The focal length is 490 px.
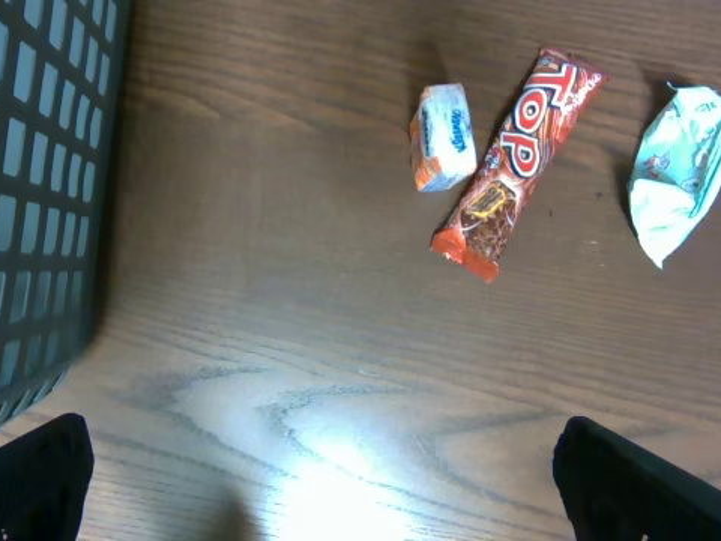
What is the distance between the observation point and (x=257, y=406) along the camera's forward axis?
0.36 meters

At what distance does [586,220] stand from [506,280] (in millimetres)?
74

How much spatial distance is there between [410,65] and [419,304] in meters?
0.18

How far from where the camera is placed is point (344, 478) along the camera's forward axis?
362 mm

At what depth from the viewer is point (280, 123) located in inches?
14.30

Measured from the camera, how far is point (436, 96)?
0.29 m

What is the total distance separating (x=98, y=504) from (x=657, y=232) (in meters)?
0.45

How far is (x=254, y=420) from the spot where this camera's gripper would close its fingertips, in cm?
28.5

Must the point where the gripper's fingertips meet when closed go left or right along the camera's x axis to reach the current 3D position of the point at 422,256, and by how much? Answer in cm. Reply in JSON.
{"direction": "right", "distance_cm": 5.4}

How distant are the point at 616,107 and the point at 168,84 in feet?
1.10

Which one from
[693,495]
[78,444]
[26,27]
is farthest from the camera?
[26,27]

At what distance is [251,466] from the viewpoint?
1.176 feet

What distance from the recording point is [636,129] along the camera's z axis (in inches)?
14.82

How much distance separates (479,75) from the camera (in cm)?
37.2

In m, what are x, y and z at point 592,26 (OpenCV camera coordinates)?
(0.172, -0.182, 0.376)

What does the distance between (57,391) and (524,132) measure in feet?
1.29

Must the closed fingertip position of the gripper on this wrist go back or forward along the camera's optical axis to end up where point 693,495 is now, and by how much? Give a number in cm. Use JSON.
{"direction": "back", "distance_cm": 2.7}

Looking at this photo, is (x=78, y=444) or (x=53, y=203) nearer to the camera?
(x=78, y=444)

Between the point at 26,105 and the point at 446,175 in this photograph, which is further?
the point at 446,175

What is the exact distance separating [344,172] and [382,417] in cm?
18.4

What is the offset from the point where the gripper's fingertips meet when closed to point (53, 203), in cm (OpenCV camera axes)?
(-16.3, -7.1, 16.3)

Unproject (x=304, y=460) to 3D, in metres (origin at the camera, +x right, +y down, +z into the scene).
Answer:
(-0.043, 0.142, 0.361)

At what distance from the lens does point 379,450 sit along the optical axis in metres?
0.36

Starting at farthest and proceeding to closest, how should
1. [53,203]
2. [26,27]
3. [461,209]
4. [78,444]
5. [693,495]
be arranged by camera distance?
[461,209], [53,203], [26,27], [78,444], [693,495]

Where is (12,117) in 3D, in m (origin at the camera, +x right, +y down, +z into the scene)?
(-0.158, -0.069, 0.207)

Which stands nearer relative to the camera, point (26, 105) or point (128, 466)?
point (26, 105)

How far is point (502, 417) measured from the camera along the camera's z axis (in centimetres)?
36.8
